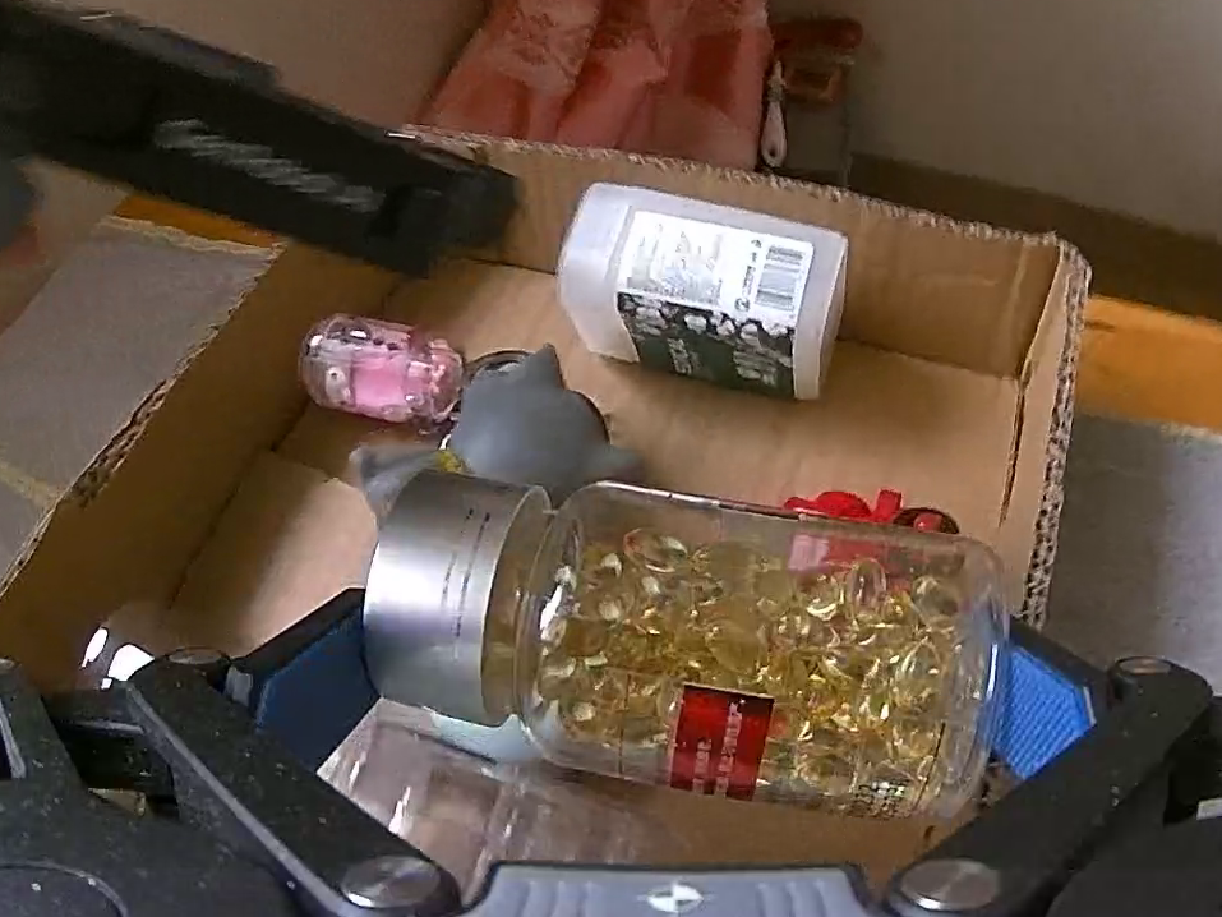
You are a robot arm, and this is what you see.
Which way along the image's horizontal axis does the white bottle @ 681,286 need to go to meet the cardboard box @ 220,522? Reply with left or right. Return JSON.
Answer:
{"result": "left"}
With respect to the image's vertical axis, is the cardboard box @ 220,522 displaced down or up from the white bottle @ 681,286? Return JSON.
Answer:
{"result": "down"}
